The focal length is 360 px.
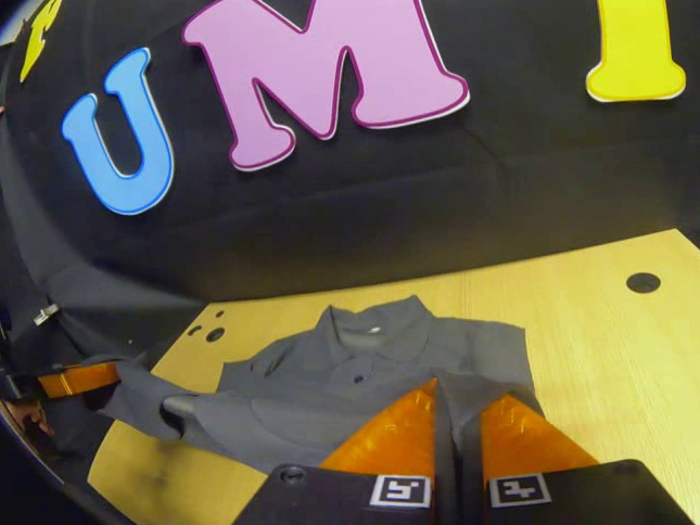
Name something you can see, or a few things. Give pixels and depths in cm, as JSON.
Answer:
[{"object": "shirt", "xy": [370, 355], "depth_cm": 51.6}]

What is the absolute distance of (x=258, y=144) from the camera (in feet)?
1.543

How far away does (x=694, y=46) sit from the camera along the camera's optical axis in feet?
0.629

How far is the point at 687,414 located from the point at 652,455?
63 mm

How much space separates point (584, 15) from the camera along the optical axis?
23.8 centimetres

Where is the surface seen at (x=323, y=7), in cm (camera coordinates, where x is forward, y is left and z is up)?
(31.7, 6.1, 34.3)

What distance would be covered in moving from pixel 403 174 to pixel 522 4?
1.003 feet

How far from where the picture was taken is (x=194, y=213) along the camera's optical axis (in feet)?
1.983

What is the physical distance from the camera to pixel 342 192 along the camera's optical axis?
0.511m

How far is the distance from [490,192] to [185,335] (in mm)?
790

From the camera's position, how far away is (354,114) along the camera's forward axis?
412 mm

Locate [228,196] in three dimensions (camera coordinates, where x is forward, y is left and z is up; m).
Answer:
(0.557, 0.211, 0.117)

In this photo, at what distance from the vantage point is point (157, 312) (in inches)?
30.65

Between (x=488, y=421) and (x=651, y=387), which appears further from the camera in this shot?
(x=651, y=387)

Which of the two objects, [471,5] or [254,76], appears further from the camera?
[254,76]

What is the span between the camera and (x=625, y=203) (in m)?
0.414

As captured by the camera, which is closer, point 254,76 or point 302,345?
point 254,76

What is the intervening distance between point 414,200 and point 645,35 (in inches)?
17.03
